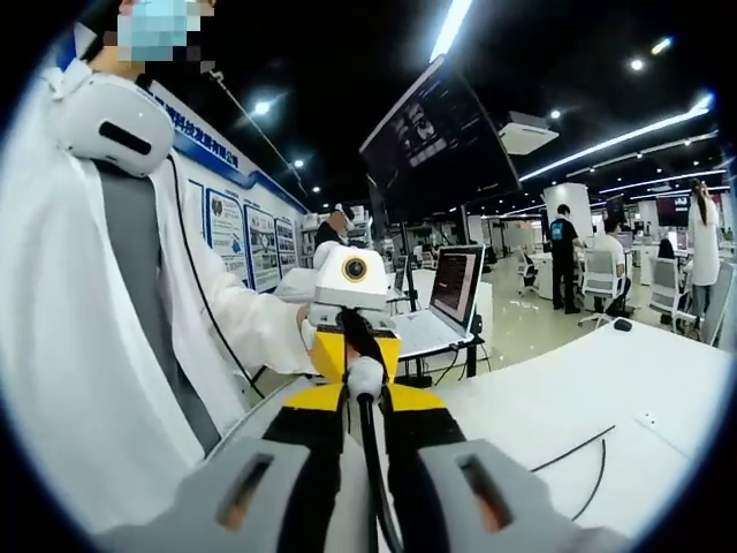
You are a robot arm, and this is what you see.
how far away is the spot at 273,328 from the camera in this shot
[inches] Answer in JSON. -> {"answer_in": 12.7}
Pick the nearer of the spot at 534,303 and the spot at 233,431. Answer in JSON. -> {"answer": "spot at 233,431"}
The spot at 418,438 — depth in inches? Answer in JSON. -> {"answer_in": 2.5}
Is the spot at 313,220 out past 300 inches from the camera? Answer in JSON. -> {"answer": false}
